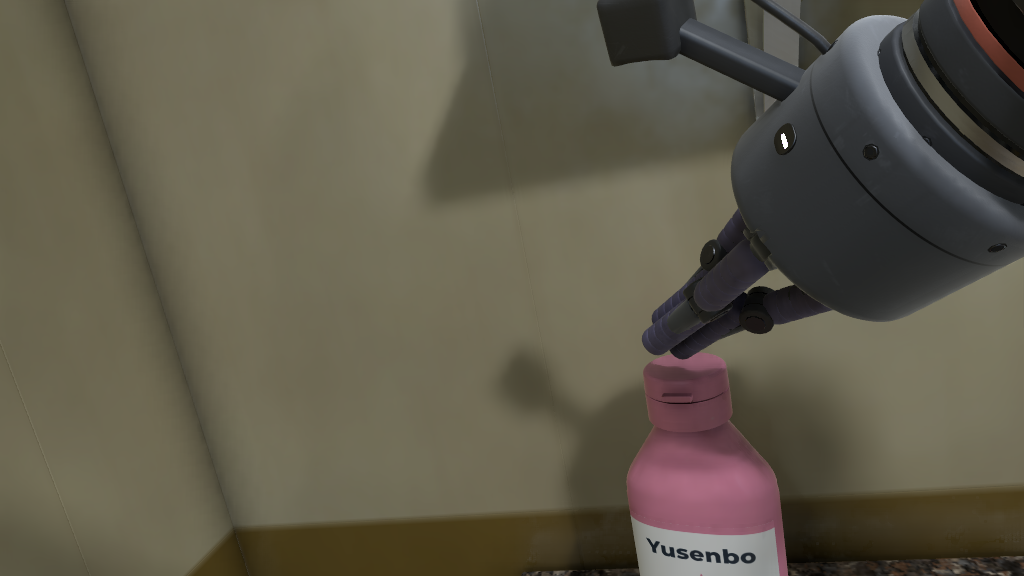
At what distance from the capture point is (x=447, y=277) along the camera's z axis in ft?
1.509

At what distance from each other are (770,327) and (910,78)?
118 millimetres

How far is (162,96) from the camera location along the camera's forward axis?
1.533 feet

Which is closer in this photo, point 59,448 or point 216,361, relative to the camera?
point 59,448

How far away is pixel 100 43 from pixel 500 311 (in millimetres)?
351

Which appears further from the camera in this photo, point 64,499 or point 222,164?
point 222,164

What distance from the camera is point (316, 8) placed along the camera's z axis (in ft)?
1.408

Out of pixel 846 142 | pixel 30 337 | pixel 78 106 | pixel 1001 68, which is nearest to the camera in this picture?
pixel 1001 68

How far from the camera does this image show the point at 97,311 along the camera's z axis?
0.455 m

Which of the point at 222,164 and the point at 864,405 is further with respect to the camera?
the point at 222,164

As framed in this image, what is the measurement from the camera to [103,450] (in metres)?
0.445

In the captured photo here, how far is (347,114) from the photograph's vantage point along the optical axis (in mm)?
444

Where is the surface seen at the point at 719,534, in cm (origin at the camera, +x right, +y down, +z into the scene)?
(10.1, 11.9, 31.0)

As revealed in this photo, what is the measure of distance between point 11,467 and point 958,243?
483mm

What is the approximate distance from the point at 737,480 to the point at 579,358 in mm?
167

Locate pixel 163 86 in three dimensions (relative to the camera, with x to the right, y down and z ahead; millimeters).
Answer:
(-253, -146, 465)

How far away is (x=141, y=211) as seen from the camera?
49.5 centimetres

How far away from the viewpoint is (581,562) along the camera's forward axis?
49.9 centimetres

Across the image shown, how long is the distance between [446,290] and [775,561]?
0.873 feet

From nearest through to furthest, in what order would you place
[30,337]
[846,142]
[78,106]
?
[846,142] < [30,337] < [78,106]

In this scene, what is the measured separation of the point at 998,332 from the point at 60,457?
0.600m

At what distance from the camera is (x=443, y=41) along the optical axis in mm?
419

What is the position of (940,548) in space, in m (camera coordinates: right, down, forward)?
(0.294, 0.179, 0.440)
